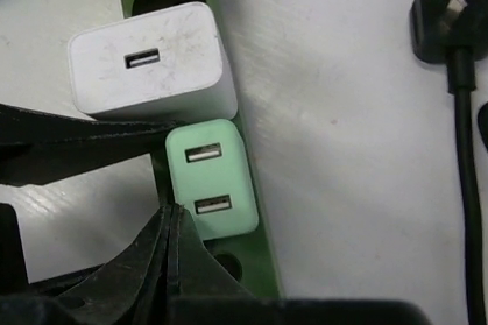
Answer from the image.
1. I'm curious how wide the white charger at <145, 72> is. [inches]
1.5 in
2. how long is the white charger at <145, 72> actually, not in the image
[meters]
0.055 m
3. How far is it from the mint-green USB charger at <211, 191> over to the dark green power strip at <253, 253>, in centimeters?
5.5 cm
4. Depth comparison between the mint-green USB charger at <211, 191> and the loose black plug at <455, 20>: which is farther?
The loose black plug
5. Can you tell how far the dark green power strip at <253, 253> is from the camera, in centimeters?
20.0 cm
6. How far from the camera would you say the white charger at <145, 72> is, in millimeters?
157 mm
